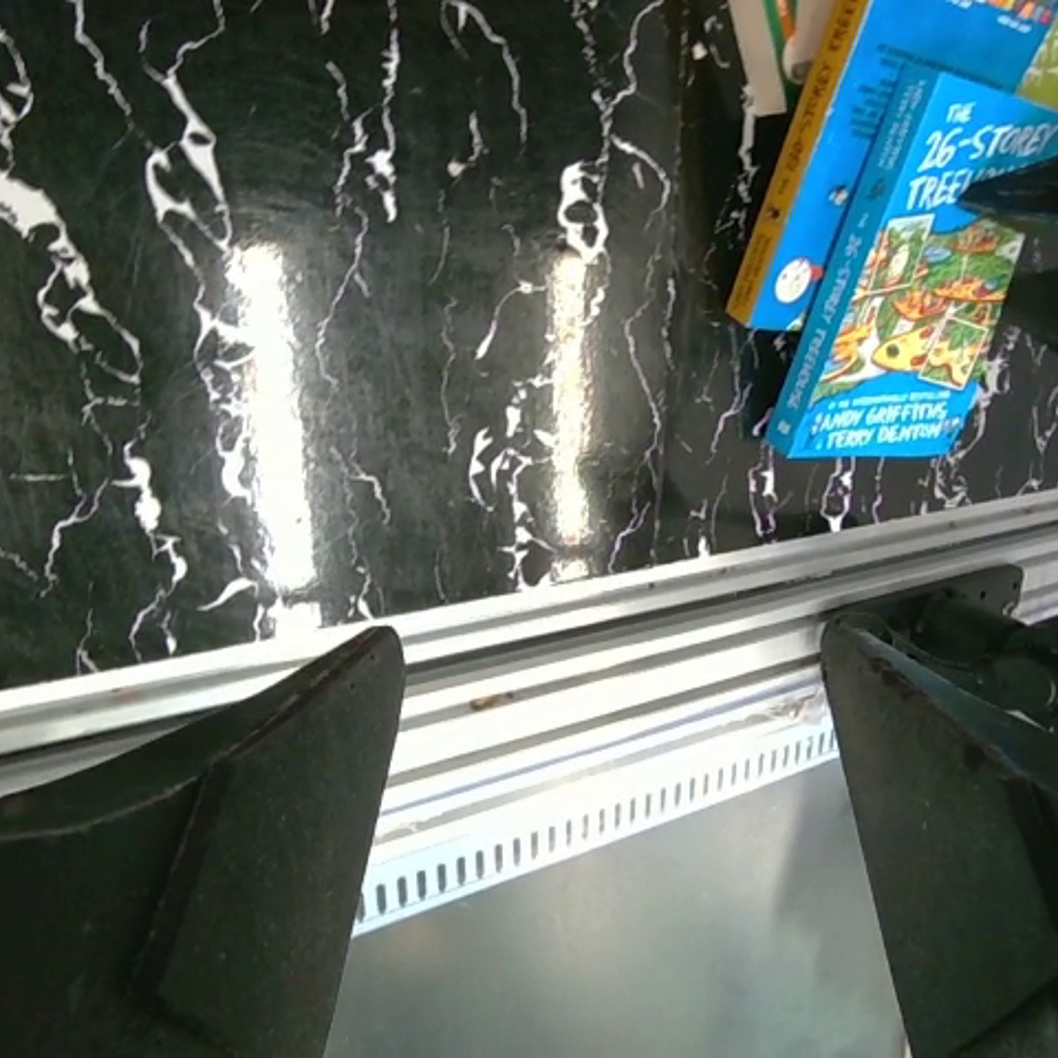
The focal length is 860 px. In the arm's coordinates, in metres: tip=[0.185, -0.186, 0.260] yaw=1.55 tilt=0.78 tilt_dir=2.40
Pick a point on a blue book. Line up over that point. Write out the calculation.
Blue book: pixel (895, 342)
Spot straight below the gripper: (288, 419)
Offset right in the image ~ 0.307 m
Offset up in the image ~ 0.024 m
Image right, in the arm's axes = (cos(yaw), sin(yaw)) = (cos(1.55), sin(1.55)) = (0.021, 1.000)
Image up, in the arm's axes = (-sin(yaw), cos(yaw)) = (-1.000, 0.021)
Move = offset right * image right + offset up * image up = 0.307 * (0.021, 1.000) + 0.024 * (-1.000, 0.021) = (-0.018, 0.308) m
New position = tip + move = (0.185, -0.186) + (-0.018, 0.308) = (0.167, 0.122) m
Length of the move = sqrt((-0.018)**2 + 0.308**2) = 0.309 m
Already lined up (within 0.02 m)? 0.309 >= 0.02, so no
